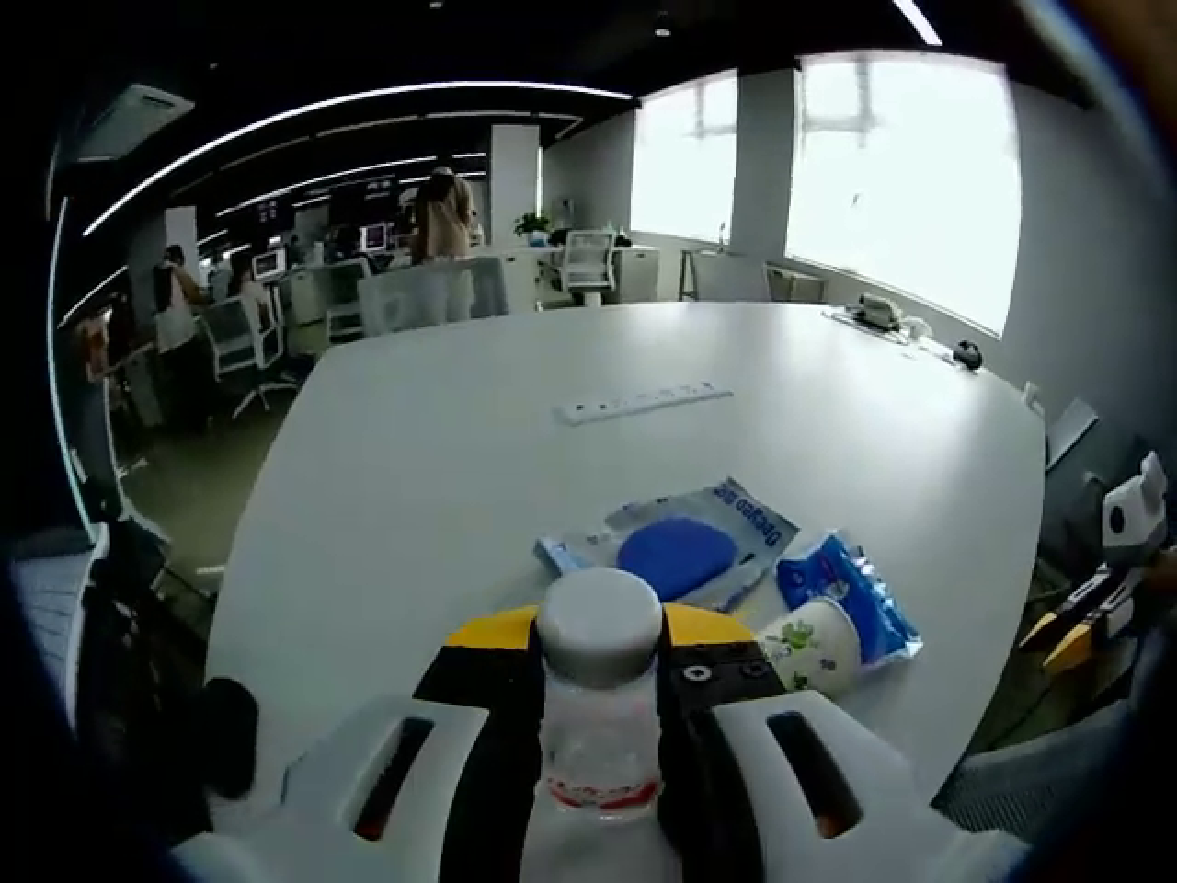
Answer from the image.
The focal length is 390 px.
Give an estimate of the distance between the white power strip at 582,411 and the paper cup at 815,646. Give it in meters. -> ~0.428 m
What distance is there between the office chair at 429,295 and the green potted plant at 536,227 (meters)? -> ~2.805 m
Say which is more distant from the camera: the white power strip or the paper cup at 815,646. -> The white power strip
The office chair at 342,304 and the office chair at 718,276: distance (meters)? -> ~2.285 m
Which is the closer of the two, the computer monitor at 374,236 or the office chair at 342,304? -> The office chair
